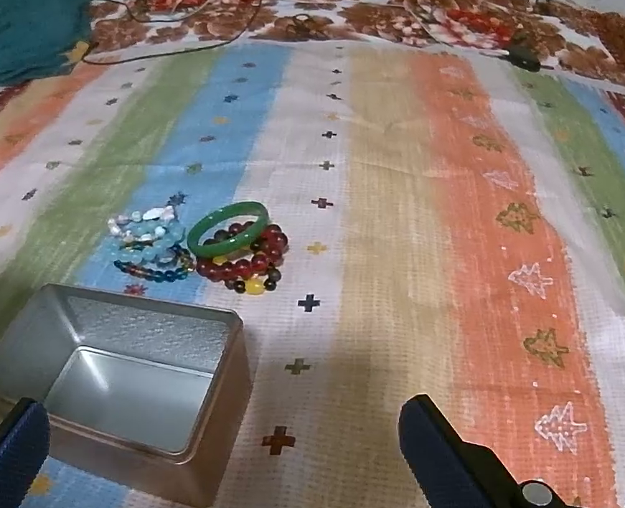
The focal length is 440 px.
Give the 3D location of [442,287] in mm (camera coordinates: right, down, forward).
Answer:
(103, 25, 339)

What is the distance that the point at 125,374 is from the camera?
0.271 m

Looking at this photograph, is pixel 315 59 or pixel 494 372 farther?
pixel 315 59

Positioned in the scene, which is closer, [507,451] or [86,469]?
[86,469]

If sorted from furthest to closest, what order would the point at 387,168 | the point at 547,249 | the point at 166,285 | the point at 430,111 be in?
the point at 430,111 > the point at 387,168 > the point at 547,249 > the point at 166,285

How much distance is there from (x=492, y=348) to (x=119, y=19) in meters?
1.027

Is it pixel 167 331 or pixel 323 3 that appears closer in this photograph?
pixel 167 331

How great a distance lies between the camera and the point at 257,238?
349 mm

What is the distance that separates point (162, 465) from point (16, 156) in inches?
20.62

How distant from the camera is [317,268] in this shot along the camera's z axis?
349mm

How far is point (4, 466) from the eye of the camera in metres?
0.066

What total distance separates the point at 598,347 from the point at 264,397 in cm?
26.5

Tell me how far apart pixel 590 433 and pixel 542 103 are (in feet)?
1.725

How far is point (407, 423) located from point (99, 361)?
0.803 ft

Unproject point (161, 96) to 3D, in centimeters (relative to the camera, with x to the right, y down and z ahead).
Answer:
(-21.5, -23.7, 59.6)

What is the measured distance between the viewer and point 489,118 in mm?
542

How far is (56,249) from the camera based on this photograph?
0.365 meters

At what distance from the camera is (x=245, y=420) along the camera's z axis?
0.251 m

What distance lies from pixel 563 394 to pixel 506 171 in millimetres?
264

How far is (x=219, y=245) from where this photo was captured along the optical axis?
13.33 inches

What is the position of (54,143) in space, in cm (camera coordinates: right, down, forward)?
(-34.5, -16.0, 51.5)

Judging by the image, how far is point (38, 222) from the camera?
1.293ft

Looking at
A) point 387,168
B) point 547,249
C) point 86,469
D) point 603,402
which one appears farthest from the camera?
point 387,168
